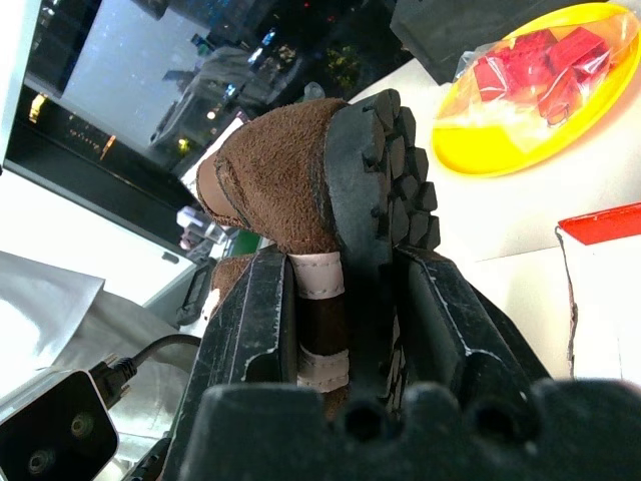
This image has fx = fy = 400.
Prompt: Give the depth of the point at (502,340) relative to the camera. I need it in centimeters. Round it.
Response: Depth: 6 centimeters.

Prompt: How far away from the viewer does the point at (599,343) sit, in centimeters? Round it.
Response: 24 centimeters from the camera.

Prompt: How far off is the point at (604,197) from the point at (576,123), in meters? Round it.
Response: Around 0.07 meters.

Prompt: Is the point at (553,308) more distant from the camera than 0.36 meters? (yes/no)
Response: no

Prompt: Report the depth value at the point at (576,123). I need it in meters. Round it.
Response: 0.31 meters, roughly.

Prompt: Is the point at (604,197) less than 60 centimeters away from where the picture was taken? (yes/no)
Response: yes

